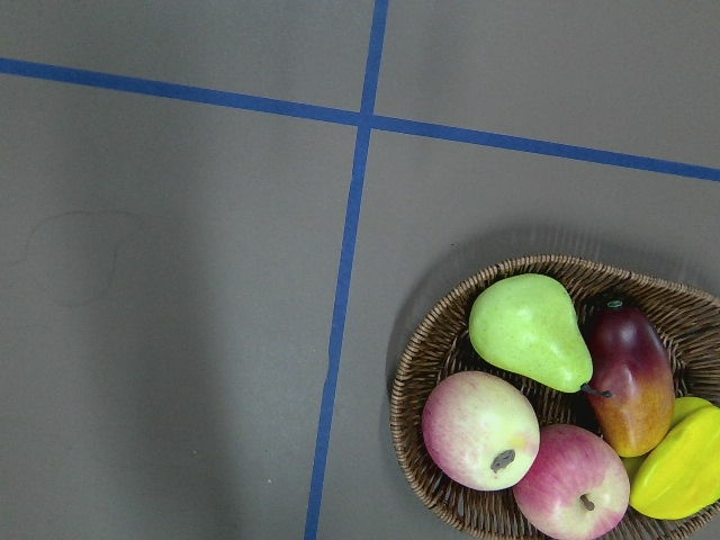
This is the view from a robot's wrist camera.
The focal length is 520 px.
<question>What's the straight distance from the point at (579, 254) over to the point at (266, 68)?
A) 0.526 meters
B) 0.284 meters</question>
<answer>B)</answer>
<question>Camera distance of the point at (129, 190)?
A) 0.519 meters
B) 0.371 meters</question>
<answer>B)</answer>
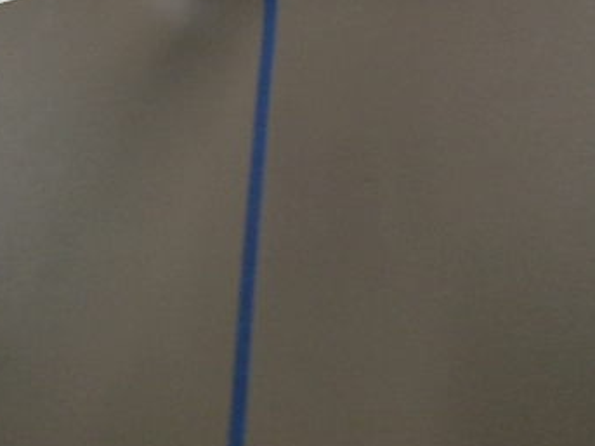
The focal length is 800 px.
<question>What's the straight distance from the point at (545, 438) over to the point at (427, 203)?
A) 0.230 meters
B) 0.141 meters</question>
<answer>B)</answer>
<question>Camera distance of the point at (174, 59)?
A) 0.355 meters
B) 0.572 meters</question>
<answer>B)</answer>
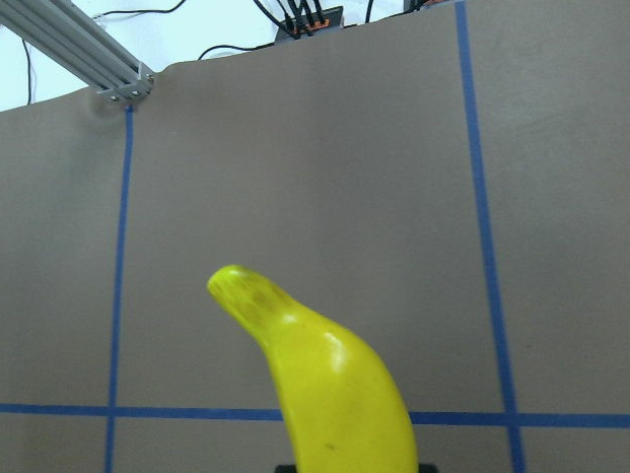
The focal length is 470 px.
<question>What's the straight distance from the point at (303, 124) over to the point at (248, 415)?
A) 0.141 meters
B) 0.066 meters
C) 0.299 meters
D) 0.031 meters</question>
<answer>C)</answer>
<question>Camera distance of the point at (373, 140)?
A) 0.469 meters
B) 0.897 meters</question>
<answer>A)</answer>
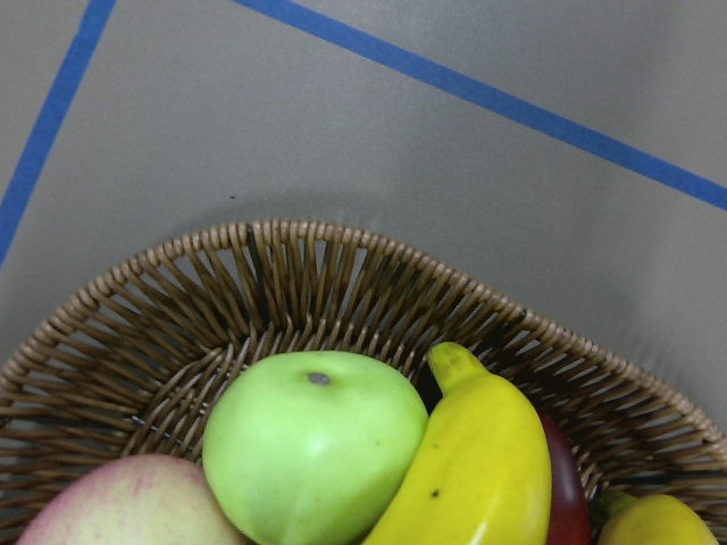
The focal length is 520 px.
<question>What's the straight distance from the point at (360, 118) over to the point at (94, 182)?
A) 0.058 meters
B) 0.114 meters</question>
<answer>B)</answer>
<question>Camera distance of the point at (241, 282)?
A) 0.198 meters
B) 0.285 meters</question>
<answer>A)</answer>
